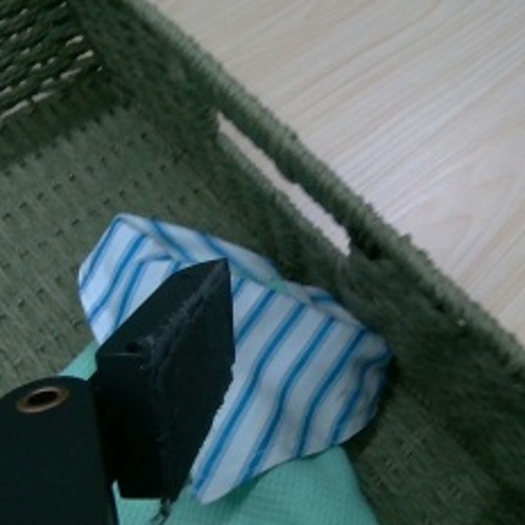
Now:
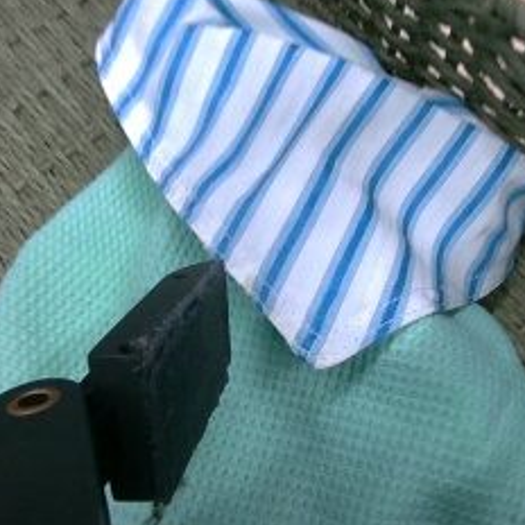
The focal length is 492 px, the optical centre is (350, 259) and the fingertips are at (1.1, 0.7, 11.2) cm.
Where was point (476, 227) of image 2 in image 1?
[337, 390]
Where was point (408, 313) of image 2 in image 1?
[269, 461]
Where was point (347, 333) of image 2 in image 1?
[224, 478]
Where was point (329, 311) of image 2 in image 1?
[214, 462]
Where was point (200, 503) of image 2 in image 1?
out of view
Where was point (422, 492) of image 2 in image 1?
out of view
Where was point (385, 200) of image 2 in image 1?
[268, 376]
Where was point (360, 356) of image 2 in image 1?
[238, 492]
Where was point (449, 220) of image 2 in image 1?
[317, 386]
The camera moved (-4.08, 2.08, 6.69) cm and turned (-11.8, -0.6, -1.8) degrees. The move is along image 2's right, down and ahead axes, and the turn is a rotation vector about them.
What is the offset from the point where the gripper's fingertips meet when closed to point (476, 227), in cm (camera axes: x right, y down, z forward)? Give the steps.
Same point in image 1: (337, 390)
Lens distortion: small
Without the rotation = (337, 390) rotated by (11.8, 0.6, 1.8) degrees = (340, 285)
Disparity in x = 340 - 476 = -136 px
Pixels from centre = 340 - 350 = -10 px
Depth = (focal length · move right - pixels from centre · move ahead) / disparity = (492 · (-4.08) - (-10) · 6.69) / (-136) = (-2007.36 - (-66.9)) / (-136) = -1940.46 / (-136) = 14.3 cm
Right of the camera = (x - centre x) · depth / focal length = (476 - 350) · 14.3 / 492 = 3.7 cm
Down from the camera = (y - centre y) · depth / focal length = (227 - 259) · 14.3 / 492 = -0.9 cm
From the fingertips = (right, down, depth) - fingertips = (3.7, -0.9, 14.3) - (1.1, 0.7, 11.2) = (2.6, -1.6, 3.1) cm
If I closed now, would that point be between the fingertips? no
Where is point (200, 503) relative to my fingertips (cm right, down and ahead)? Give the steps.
Same point in image 1: out of view, so can't triangulate
Depth by eye ≈ 12.5 cm
Right of the camera = (x - centre x) · depth / focal length = (200 - 350) · 12.5 / 492 = -3.8 cm
Down from the camera = (y - centre y) · depth / focal length = (503 - 259) · 12.5 / 492 = 6.2 cm
From the fingertips = (right, down, depth) - fingertips = (-3.8, 6.2, 12.5) - (1.1, 0.7, 11.2) = (-4.9, 5.5, 1.3) cm
If I closed now, would that point be between the fingertips? no
